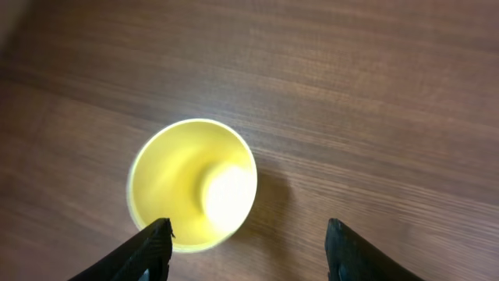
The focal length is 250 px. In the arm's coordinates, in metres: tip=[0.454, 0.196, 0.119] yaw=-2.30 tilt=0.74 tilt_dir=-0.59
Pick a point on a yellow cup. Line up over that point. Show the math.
Yellow cup: at (191, 186)
Where the gripper would land: (266, 220)
Gap right in the image ≈ -0.063 m
Gap up in the image ≈ 0.028 m
Image right, in the arm's axes = (cos(yaw), sin(yaw)) = (cos(-2.30), sin(-2.30)) = (-0.666, -0.746)
Image up, in the arm's axes = (-sin(yaw), cos(yaw)) = (0.746, -0.666)
Move = gap right × image right + gap up × image up = -0.063 × (-0.666, -0.746) + 0.028 × (0.746, -0.666) = (0.063, 0.028) m
Target = tip + move = (0.454, 0.196) + (0.063, 0.028) = (0.517, 0.224) m
Distance to move = √(0.063² + 0.028²) = 0.069 m
Lined up already (within 0.02 m)? 0.069 ≥ 0.02, so no
